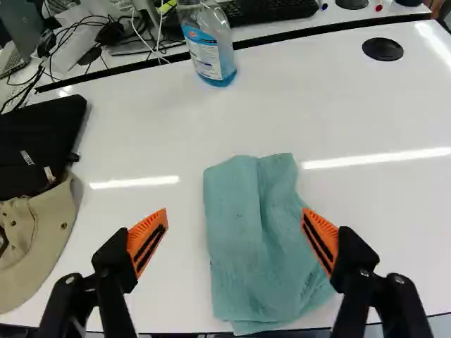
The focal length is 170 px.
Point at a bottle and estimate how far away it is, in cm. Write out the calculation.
Pixel: (209, 53)
Edge pixels: (188, 46), (230, 34)
Size in the image = √((230 - 188)² + (46 - 34)²) = 44 px
Physical size ≈ 9.3 cm
Depth = focal length · physical size / size in the image = 170 · 9.3 / 44 = 35.9 cm
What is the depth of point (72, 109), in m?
0.413
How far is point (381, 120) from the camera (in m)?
0.317
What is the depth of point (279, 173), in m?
0.285
